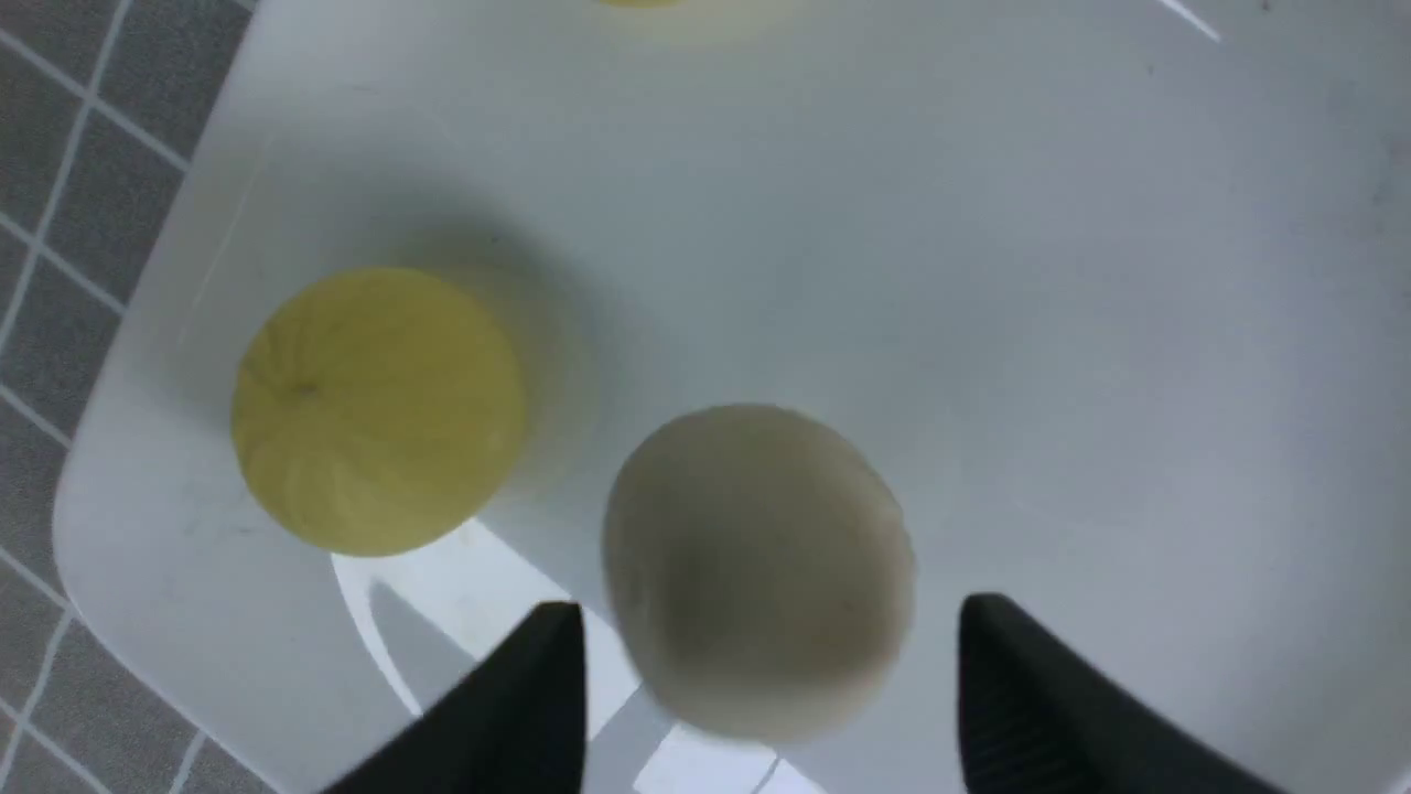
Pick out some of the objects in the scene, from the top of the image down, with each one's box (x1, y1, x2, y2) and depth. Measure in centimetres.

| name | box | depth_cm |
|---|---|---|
| white plastic tray | [55, 0, 1411, 794] | 17.7 |
| yellow lemon | [231, 268, 527, 556] | 18.2 |

